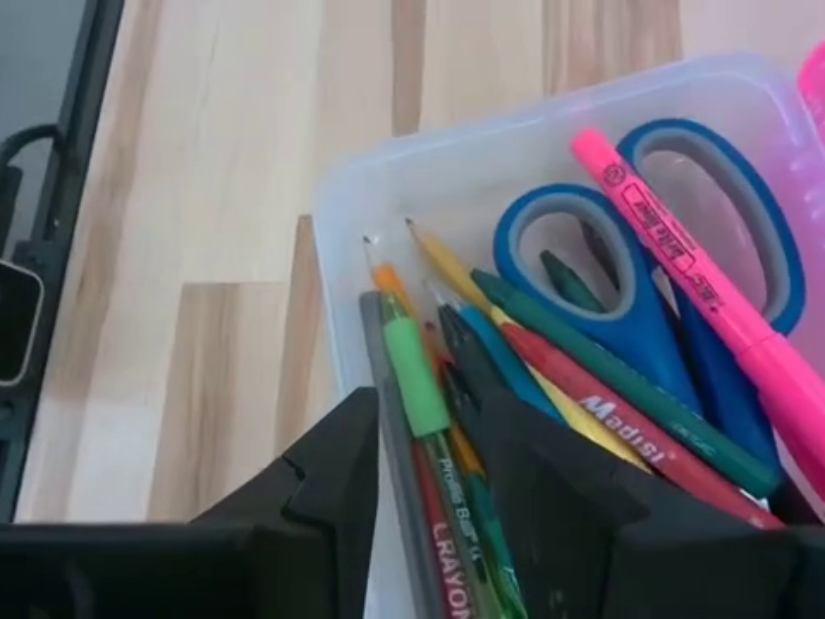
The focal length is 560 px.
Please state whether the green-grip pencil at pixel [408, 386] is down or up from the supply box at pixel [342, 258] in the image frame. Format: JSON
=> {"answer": "down"}
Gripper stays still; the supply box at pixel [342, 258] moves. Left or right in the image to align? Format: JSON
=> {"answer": "right"}
